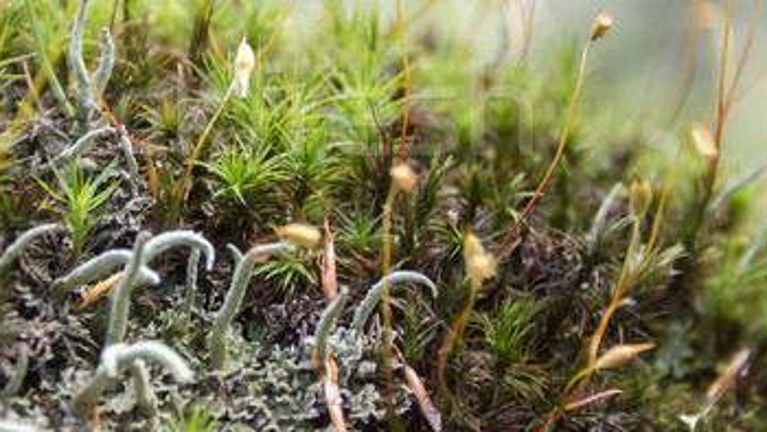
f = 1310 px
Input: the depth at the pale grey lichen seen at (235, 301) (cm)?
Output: approx. 12.0 centimeters
